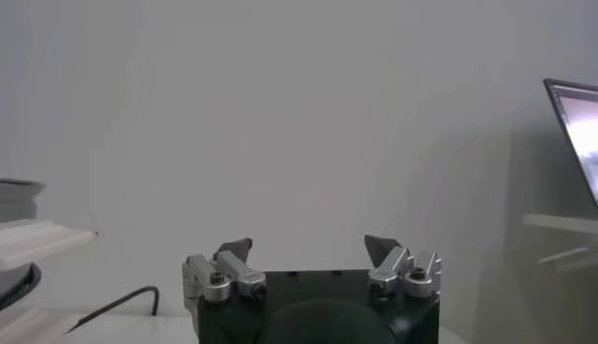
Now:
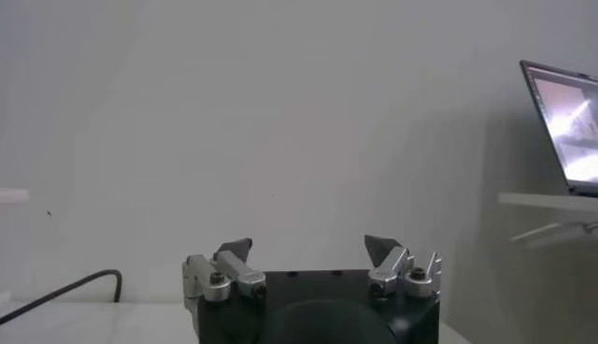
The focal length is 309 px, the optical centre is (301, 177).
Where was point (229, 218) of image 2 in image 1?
[256, 238]
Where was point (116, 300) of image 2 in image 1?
[153, 314]
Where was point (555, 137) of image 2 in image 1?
[583, 158]
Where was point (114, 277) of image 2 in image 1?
[152, 293]
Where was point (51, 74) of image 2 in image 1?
[99, 108]
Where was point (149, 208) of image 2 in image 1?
[183, 229]
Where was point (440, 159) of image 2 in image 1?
[462, 179]
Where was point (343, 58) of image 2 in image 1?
[363, 84]
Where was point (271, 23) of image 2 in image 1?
[294, 54]
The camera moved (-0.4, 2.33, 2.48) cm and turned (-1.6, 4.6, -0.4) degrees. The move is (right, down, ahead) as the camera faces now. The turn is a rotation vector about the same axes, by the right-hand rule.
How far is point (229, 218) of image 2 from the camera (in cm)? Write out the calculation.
Same point in image 1: (256, 238)
Lens distortion: small
With the camera's turn undone = (256, 238) rotated by (1.6, -4.6, 0.4) degrees = (230, 230)
Disparity in y = 230 - 218 = 12 px
Pixels from centre = 230 - 177 = 53 px
Depth = (focal length · move down - pixels from centre · move ahead) / disparity = (309 · 2.33 - 53 · 2.48) / 12 = (719.97 - 131.44) / 12 = 588.53 / 12 = 49.0 cm
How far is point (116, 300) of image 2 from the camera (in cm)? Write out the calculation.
Same point in image 1: (153, 314)
Lens distortion: small
With the camera's turn undone = (153, 314) rotated by (1.6, -4.6, 0.4) degrees = (122, 308)
Disparity in y = 308 - 300 = 8 px, too small to triangulate
Depth by eye ≈ 46.4 cm
